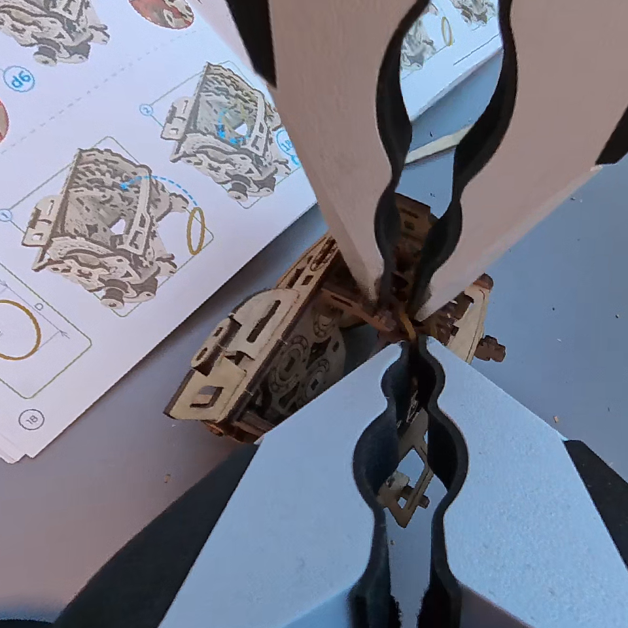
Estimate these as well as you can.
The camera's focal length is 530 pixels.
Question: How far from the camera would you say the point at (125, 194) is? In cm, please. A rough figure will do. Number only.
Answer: 20

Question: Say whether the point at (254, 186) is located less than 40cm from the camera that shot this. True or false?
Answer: true

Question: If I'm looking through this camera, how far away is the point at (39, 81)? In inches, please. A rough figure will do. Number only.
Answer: 8

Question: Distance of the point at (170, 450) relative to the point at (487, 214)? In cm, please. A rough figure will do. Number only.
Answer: 13

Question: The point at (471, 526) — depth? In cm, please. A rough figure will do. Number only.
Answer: 7

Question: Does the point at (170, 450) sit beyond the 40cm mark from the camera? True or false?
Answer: false

